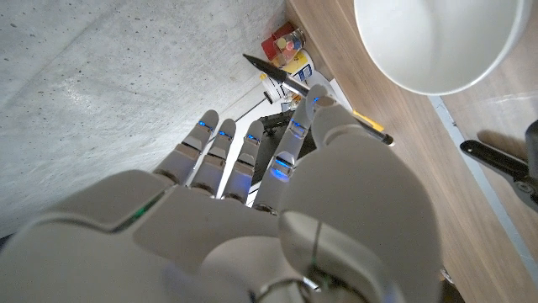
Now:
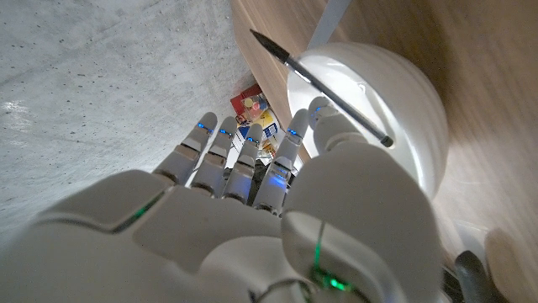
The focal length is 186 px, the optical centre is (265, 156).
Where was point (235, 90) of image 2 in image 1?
[266, 33]
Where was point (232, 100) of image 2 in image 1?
[263, 44]
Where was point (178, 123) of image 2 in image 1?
[213, 74]
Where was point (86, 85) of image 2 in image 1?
[141, 30]
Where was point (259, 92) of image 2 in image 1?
[292, 29]
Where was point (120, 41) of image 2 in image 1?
out of view
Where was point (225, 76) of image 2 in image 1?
[257, 14]
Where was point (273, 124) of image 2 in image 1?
[307, 66]
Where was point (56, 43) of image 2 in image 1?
out of view
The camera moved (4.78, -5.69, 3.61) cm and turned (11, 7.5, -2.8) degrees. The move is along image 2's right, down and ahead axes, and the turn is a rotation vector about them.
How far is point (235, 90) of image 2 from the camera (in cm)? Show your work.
In image 1: (266, 33)
Lens distortion: small, but non-square pixels can throw off triangulation
Depth ≈ 84.3 cm
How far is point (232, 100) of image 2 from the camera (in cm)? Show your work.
In image 1: (263, 44)
Lens distortion: small, but non-square pixels can throw off triangulation
Depth ≈ 82.0 cm
